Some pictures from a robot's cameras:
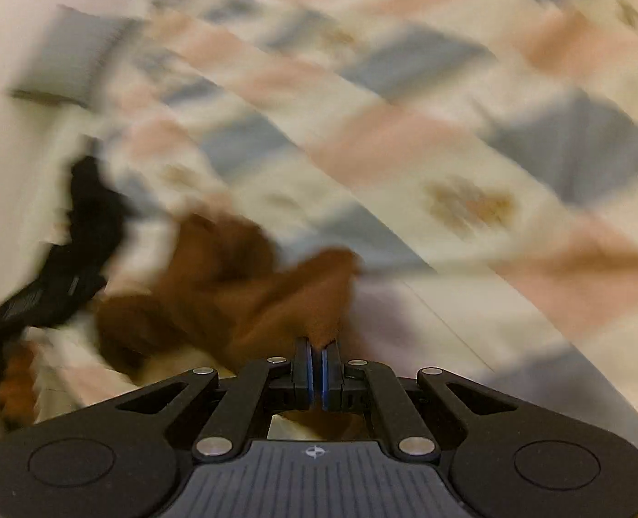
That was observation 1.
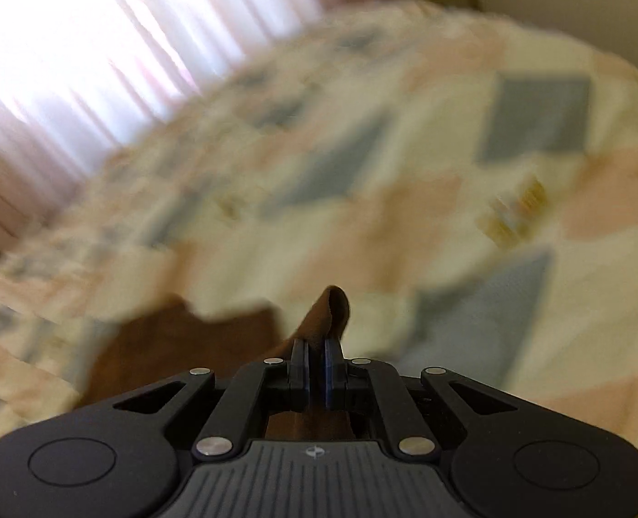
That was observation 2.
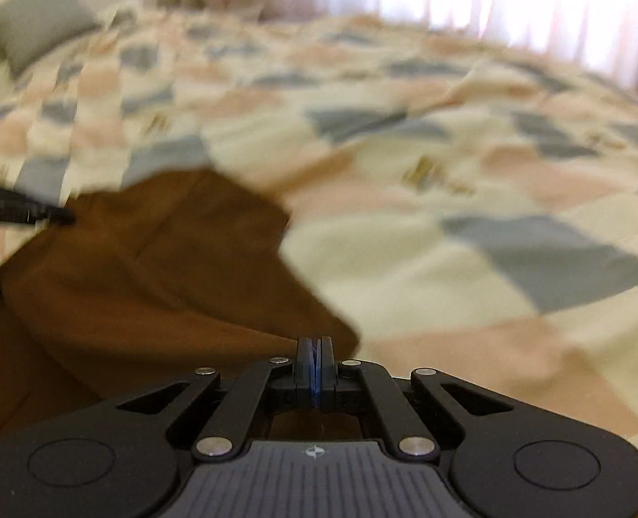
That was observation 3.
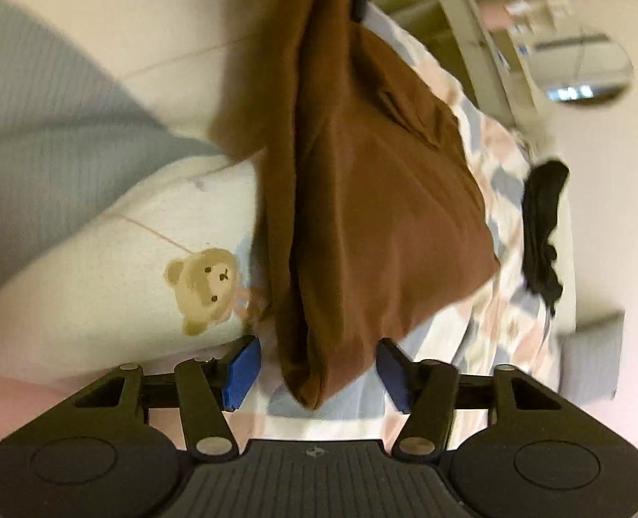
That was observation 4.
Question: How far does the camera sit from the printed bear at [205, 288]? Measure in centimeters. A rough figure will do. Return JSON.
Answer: {"value_cm": 13}

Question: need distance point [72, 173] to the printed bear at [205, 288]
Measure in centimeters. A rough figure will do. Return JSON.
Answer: {"value_cm": 7}

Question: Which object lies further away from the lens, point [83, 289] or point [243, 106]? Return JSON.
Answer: {"value": "point [243, 106]"}

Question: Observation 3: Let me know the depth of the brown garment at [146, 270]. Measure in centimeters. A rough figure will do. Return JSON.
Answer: {"value_cm": 27}

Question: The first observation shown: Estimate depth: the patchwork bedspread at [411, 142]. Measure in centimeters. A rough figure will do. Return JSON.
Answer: {"value_cm": 34}

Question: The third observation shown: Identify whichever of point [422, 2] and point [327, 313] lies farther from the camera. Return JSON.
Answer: {"value": "point [422, 2]"}

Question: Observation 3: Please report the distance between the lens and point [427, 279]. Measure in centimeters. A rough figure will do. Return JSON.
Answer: {"value_cm": 25}

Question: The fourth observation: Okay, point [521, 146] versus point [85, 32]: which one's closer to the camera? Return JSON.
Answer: {"value": "point [85, 32]"}

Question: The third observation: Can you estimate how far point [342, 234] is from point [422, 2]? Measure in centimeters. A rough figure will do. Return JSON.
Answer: {"value_cm": 143}

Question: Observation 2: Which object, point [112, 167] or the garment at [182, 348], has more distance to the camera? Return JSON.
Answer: {"value": "point [112, 167]"}

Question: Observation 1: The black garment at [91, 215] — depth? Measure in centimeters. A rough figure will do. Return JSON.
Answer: {"value_cm": 64}

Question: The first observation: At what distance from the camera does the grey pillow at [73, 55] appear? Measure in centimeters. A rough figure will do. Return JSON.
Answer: {"value_cm": 81}

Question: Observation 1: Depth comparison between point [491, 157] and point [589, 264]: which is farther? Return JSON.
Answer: {"value": "point [491, 157]"}

